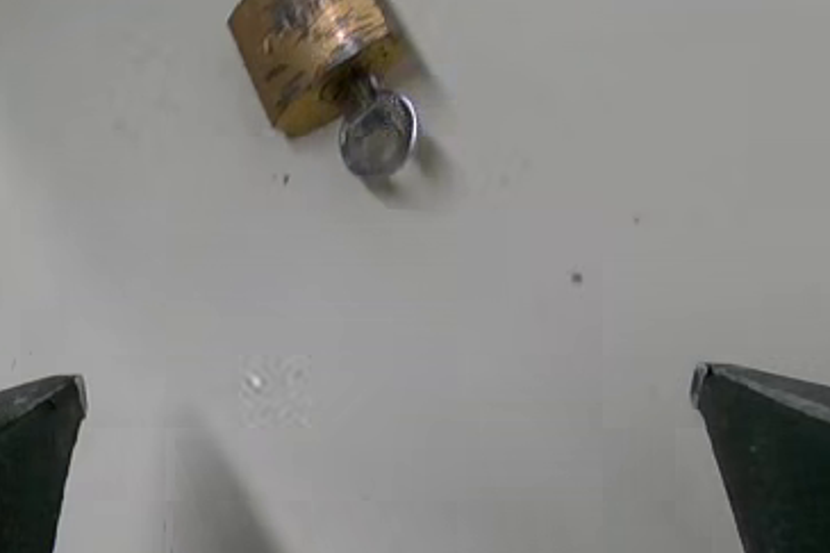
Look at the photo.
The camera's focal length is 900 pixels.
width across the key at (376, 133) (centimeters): 1.2
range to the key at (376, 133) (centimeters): 13.6
